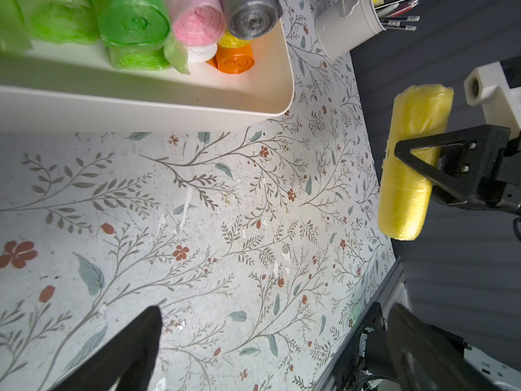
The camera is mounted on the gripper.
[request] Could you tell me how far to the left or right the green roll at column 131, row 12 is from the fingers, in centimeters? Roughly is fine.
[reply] Left: 9 cm
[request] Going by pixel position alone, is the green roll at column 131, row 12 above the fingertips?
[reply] Yes
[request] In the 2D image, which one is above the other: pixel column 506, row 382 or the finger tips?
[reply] The finger tips
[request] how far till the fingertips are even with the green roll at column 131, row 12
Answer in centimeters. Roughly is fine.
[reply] 11 cm
